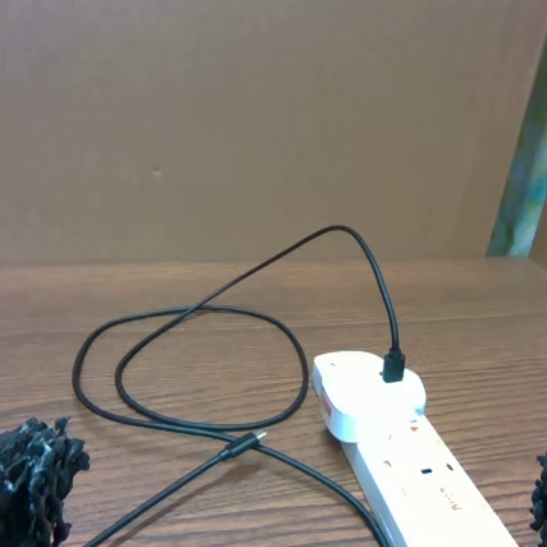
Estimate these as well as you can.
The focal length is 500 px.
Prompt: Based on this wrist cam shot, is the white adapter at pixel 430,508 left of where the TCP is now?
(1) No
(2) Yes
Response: 1

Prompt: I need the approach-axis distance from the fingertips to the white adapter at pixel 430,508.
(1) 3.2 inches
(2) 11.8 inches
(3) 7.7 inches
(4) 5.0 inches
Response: 4

